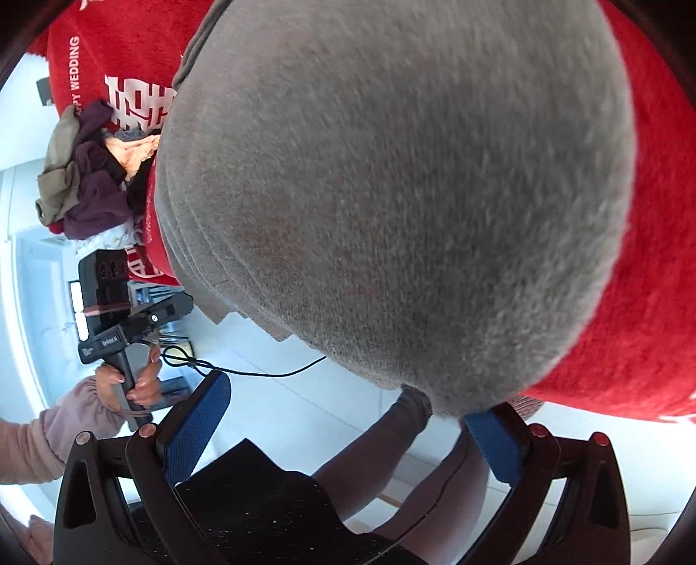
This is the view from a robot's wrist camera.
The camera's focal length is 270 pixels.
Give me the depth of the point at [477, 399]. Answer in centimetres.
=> 7.6 cm.
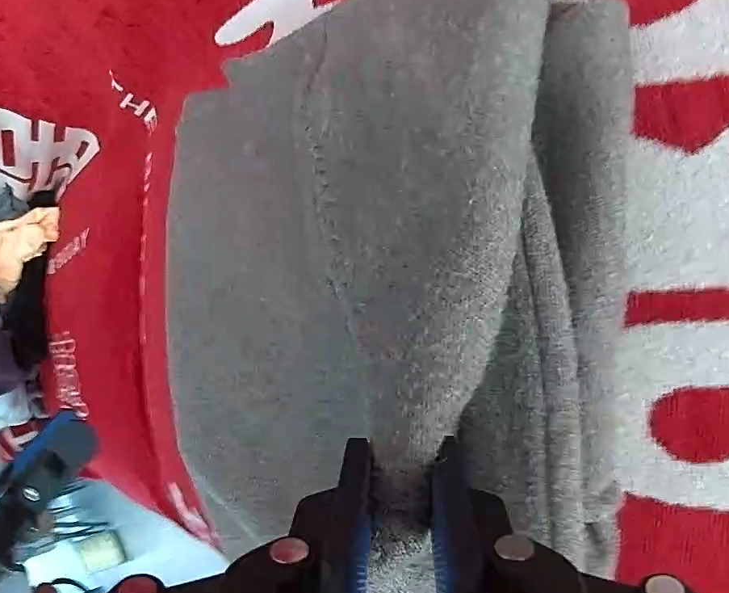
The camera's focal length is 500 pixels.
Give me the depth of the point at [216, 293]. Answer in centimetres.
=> 19.5 cm.
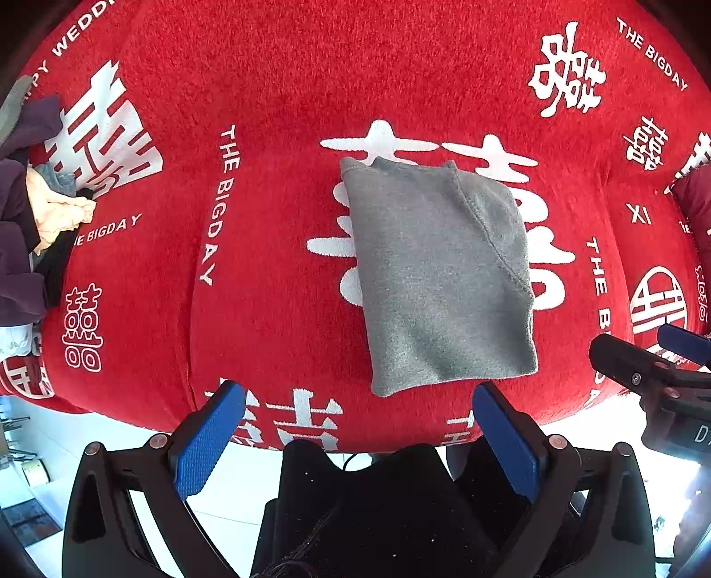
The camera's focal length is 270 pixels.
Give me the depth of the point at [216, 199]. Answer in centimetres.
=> 38.2 cm.
